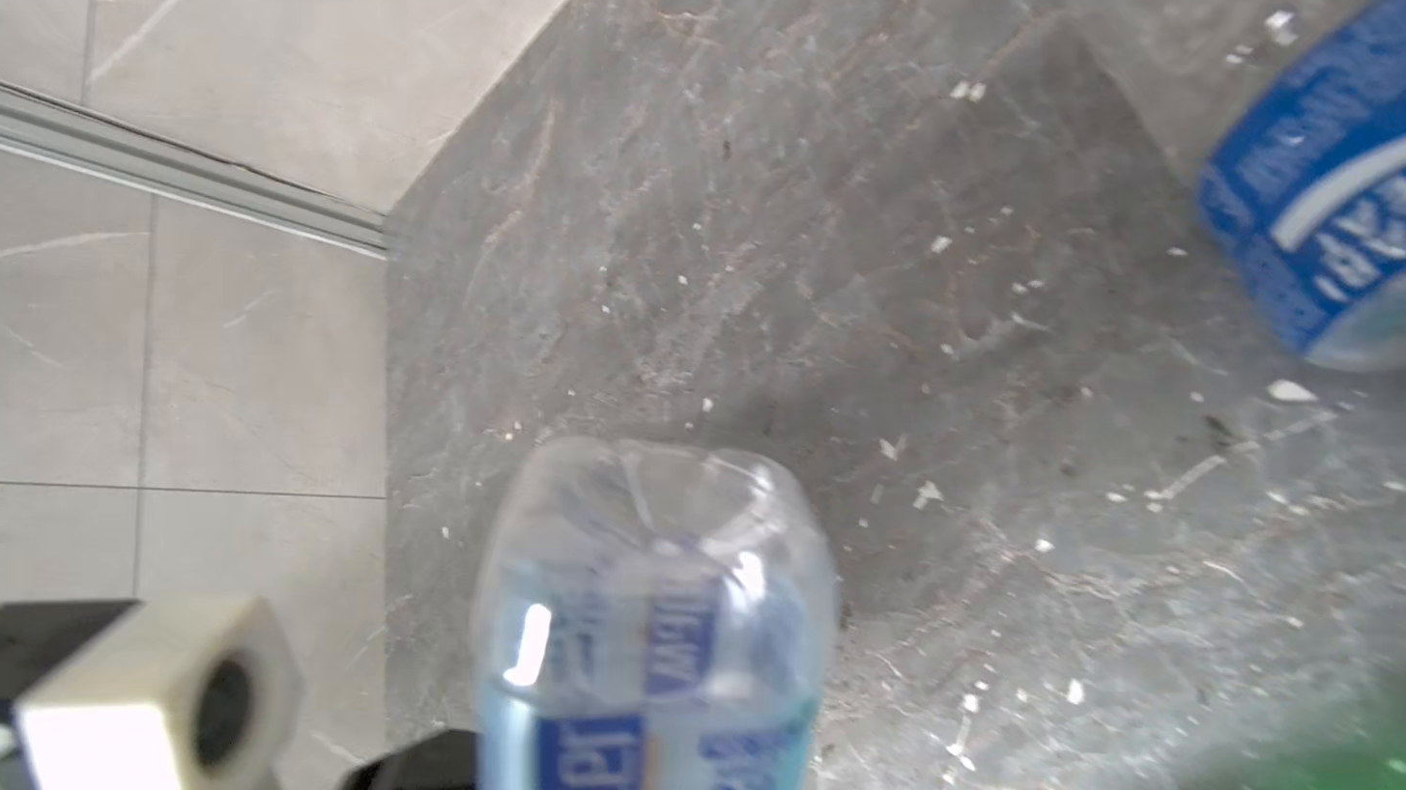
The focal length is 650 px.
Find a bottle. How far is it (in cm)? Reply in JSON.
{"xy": [683, 756], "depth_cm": 10.2}
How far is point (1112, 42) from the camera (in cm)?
16.9
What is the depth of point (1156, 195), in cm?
20.1
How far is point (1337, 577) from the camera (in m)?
0.169
